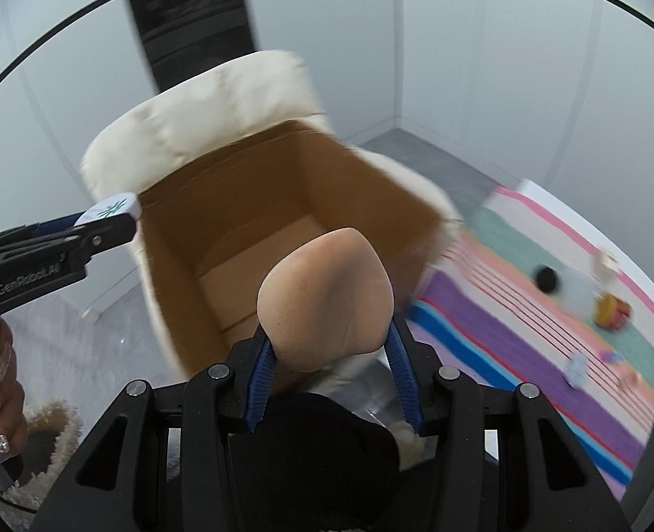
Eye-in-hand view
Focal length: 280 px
Given point (451, 373) and the chair at (219, 103), return the one farther from the camera. the chair at (219, 103)
Work out how far the tan teardrop makeup sponge at (327, 296) is from the camera's viewpoint. No need to be exact. 10 centimeters
Is point (251, 384) at a shallower depth than the striped cloth at (489, 311)? (yes/no) yes
What's the straight distance from the chair at (219, 103) over to the tan teardrop makeup sponge at (327, 296)? No need to be exact. 55 centimeters
Point (344, 12) — depth? No need to be exact. 79 centimeters
